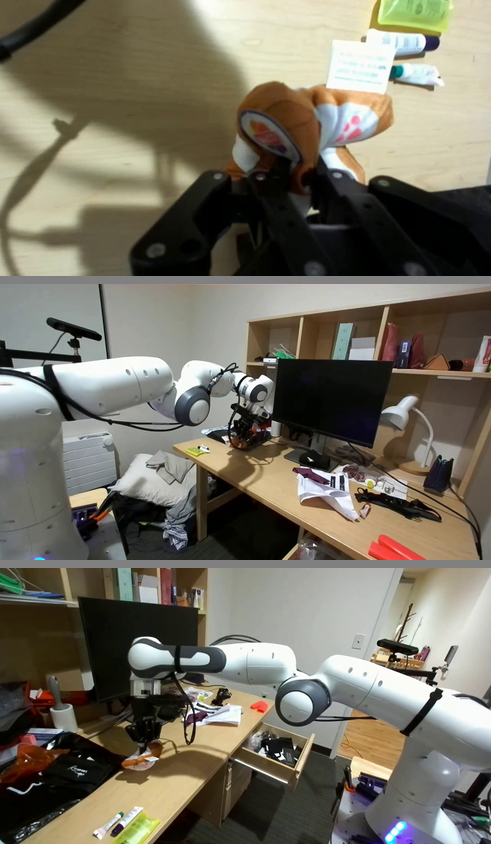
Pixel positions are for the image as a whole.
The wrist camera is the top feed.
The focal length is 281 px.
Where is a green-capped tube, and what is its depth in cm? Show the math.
Location: (420, 74)
Edge pixels: (416, 84), (418, 64)
Apparent span = √((418 − 416)² + (84 − 64)²) = 20 px
Physical span ≈ 2.2 cm
Depth = focal length × physical span ÷ apparent span = 281 × 2.2 ÷ 20 = 30.9 cm
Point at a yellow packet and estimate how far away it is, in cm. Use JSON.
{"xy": [416, 15], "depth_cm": 27.7}
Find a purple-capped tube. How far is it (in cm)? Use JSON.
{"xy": [403, 41], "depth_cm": 27.2}
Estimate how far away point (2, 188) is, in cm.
19.6
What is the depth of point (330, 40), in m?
0.27
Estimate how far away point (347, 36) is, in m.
0.27
